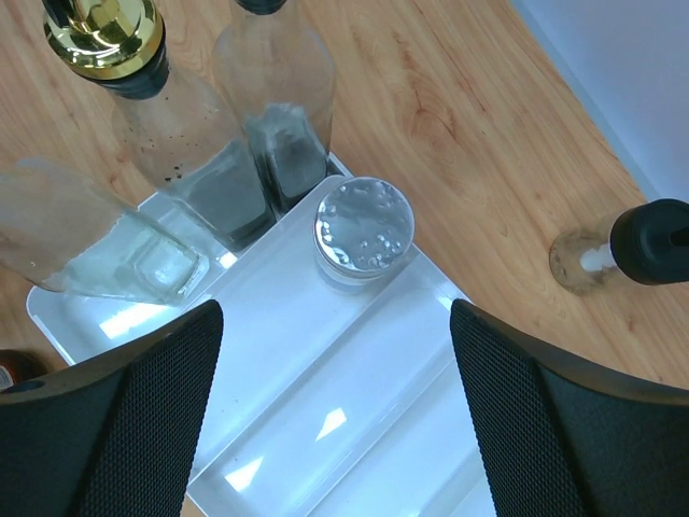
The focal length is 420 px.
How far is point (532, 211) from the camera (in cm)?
40.7
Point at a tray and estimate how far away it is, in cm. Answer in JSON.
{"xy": [338, 411], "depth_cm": 36.0}
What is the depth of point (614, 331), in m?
0.392
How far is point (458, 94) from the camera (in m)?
0.422
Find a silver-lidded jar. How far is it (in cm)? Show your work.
Location: (364, 215)
Endpoints: (317, 252), (409, 206)
Size in the image = √((409 − 317)² + (252 − 206)²) = 103 px
Physical size ≈ 5.9 cm
Distance from the camera = focal length × physical size ÷ size in the image = 420 × 5.9 ÷ 103 = 24.1 cm
